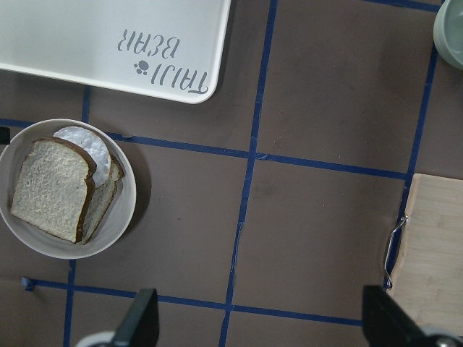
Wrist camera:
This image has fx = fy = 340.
To be level with the bread at 55,186, the gripper must still advance 0.296 metres.
The sideways correction needed to align the end effector with the plate at 113,225 is 0.188 metres left.
Ignoring sideways offset, the plate at 113,225 is ahead of the fingertips along the gripper's axis by 0.326 metres.
